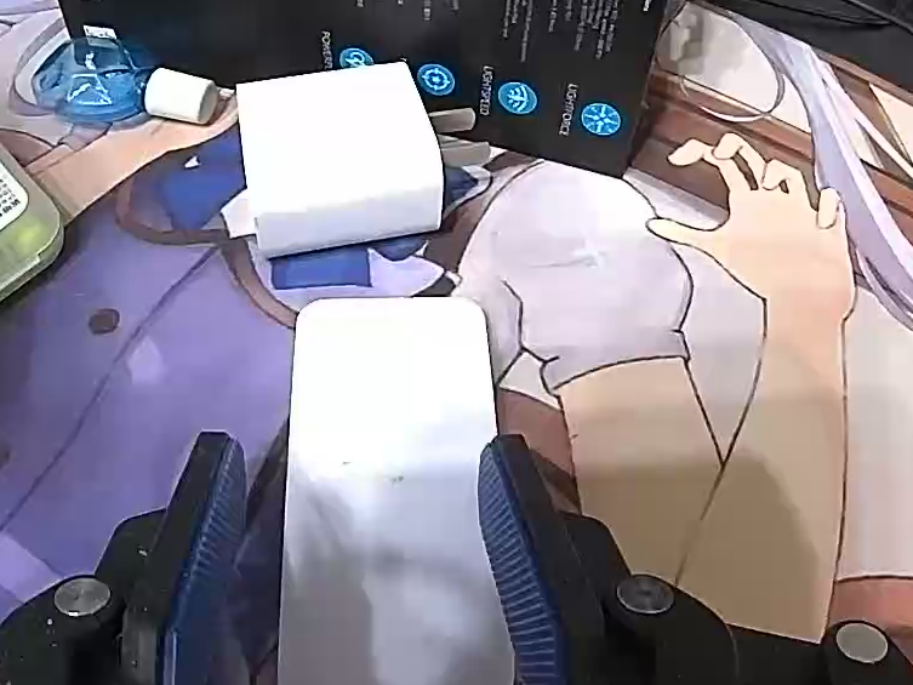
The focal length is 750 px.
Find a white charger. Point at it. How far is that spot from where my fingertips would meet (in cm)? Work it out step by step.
Where the fingertips would meet: pixel (368, 479), depth ≈ 12.9 cm
White charger: pixel (342, 153), depth ≈ 15.7 cm
Forward = object depth − fingertip depth = 15.7 − 12.9 = 2.8 cm
Right of the fingertips ≈ -0.5 cm
Down from the fingertips ≈ -6.2 cm
Straight-line distance = √(forward² + right² + down²) = √(2.8² + (-0.5)² + (-6.2)²) = 6.8 cm
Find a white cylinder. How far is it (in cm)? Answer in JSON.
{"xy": [181, 98], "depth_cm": 19.6}
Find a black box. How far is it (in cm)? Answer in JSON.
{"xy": [524, 5], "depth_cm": 15.8}
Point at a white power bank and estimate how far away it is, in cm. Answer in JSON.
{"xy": [389, 608], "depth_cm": 11.7}
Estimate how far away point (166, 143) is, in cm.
20.1
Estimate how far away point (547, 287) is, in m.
0.165
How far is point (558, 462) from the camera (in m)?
0.139
